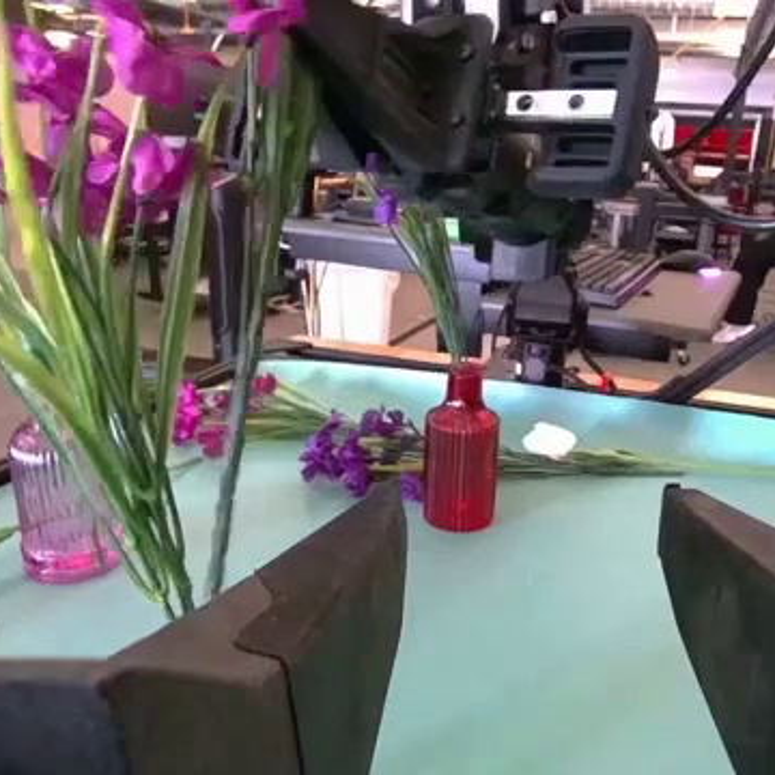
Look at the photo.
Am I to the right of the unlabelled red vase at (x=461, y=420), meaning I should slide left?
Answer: Yes.
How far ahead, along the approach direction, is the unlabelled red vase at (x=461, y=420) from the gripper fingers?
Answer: Around 389 millimetres forward.
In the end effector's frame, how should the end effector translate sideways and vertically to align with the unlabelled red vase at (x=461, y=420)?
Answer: You'd move 22 millimetres left and 142 millimetres down.
